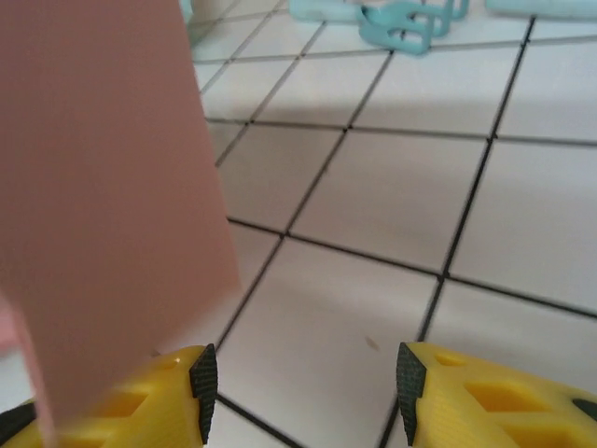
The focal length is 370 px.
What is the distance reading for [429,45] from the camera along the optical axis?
0.298 m

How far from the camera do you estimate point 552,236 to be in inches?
6.94

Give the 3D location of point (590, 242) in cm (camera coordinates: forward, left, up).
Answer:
(16.9, -13.5, -0.7)

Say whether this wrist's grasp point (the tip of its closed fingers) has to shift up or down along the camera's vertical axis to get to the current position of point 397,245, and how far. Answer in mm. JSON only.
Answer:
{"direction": "up", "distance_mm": 25}

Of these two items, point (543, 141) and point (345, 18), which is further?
point (345, 18)

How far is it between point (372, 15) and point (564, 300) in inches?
11.97

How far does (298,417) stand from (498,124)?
206mm

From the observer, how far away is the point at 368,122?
0.274 m

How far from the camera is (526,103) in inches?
9.08

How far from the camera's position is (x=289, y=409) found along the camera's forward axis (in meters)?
0.172

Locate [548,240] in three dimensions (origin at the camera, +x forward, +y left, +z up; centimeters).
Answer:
(17.6, -12.1, -0.6)

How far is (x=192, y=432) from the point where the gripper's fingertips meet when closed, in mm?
30

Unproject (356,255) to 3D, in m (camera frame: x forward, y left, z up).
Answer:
(0.210, -0.033, -0.016)

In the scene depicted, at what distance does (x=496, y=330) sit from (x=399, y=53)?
246 millimetres

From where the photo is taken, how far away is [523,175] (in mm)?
201

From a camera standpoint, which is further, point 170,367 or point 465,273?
point 465,273

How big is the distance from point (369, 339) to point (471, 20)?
11.09 inches

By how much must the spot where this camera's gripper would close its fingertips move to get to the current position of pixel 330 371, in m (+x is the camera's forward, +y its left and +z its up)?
(0.083, -0.013, -0.034)

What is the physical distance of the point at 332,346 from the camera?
183mm

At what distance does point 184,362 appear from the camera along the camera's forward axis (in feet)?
0.260

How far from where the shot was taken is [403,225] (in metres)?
0.210

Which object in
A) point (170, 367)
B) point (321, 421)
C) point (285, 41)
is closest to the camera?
point (170, 367)

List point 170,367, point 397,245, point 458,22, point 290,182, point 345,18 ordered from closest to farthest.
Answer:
point 170,367, point 397,245, point 290,182, point 458,22, point 345,18

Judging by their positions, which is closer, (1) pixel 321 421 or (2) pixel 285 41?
(1) pixel 321 421

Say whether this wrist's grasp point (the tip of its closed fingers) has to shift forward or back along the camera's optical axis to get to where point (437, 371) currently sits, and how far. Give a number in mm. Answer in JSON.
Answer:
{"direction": "back", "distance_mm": 21}

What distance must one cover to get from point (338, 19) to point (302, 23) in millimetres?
57

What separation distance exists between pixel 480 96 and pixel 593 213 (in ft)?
0.366
